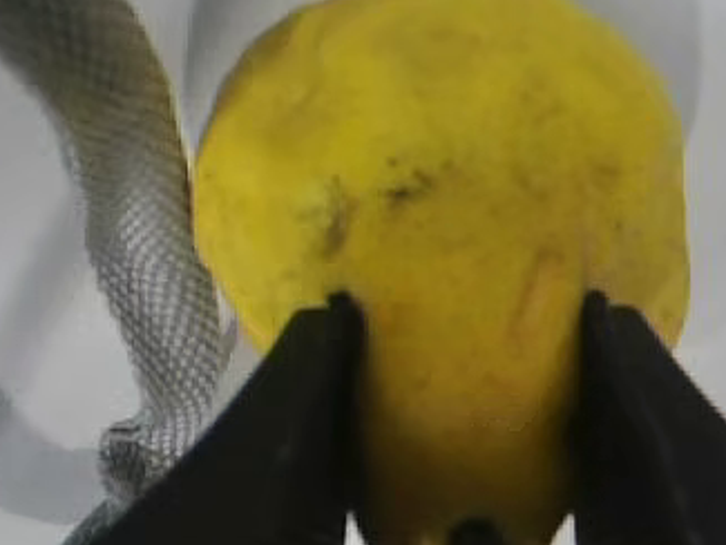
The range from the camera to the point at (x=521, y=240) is 11.1cm.
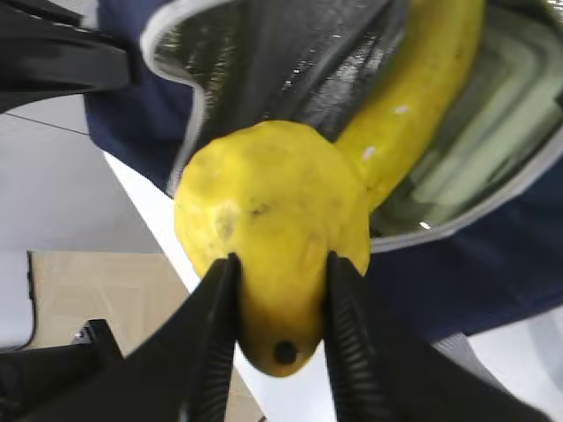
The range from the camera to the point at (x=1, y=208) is 122.8cm.
